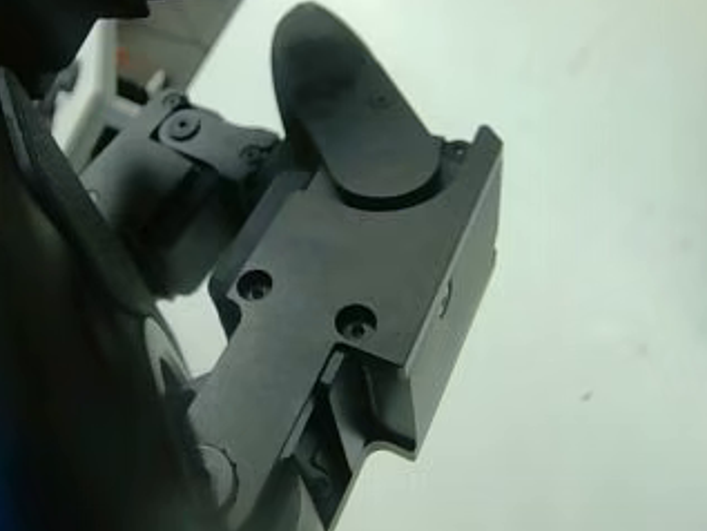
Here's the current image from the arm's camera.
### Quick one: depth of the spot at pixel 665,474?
0.216 metres

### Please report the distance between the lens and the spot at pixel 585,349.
0.244 metres

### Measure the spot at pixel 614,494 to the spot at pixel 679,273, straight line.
0.069 metres

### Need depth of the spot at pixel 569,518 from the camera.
0.232 metres

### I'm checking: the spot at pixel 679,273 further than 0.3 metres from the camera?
no

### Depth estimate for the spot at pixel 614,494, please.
0.224 metres

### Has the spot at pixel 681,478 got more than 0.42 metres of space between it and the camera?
no

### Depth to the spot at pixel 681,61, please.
0.249 metres

